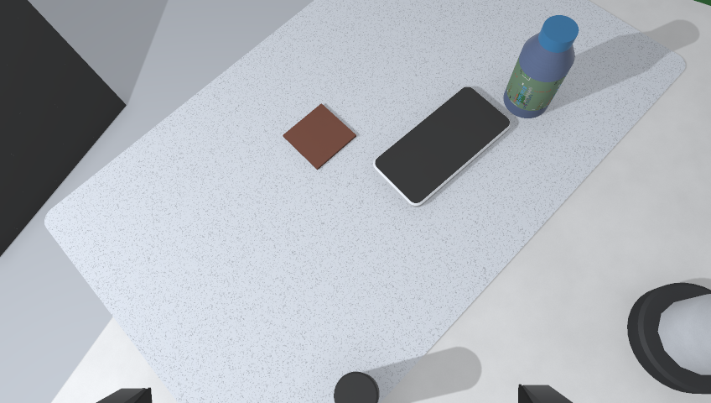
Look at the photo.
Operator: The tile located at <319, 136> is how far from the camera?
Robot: ~49.3 cm
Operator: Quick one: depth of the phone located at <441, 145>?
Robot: ~47.5 cm
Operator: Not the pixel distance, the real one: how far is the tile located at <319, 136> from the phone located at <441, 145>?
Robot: ~12.9 cm
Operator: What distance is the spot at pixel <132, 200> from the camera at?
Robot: ~48.4 cm
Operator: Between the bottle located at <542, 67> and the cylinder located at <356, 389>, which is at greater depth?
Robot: the bottle
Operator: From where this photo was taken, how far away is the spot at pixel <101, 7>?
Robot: ~170.3 cm
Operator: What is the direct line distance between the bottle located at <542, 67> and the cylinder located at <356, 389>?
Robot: ~32.0 cm
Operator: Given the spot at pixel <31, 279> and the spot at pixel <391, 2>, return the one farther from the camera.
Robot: the spot at pixel <31, 279>
